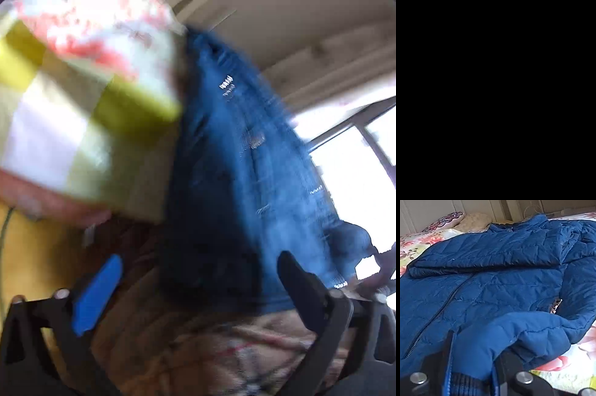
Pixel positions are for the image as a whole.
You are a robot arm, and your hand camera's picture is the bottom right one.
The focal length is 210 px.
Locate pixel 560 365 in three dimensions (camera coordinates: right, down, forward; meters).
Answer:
(0.073, 0.078, 0.232)

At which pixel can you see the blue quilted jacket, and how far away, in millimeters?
(473, 282), 410 millimeters

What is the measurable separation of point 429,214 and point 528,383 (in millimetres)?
1933

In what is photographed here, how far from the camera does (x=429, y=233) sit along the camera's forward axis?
35.89 inches

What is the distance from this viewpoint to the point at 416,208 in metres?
1.738

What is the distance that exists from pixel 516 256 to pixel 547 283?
0.092 meters

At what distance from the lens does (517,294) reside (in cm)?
33.8

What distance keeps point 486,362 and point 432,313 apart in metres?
0.290

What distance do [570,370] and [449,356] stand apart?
0.177m

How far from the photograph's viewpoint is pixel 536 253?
0.380 m

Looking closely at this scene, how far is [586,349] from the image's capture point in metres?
0.237

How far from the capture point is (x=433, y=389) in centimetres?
7.4

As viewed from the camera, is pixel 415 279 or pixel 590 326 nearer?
pixel 590 326

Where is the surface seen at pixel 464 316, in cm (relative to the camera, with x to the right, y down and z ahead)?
(-5.1, 2.9, 33.1)

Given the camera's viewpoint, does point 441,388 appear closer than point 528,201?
Yes

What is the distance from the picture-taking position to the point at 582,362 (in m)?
0.225

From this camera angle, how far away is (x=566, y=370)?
225 millimetres

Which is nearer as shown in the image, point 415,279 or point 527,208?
point 415,279
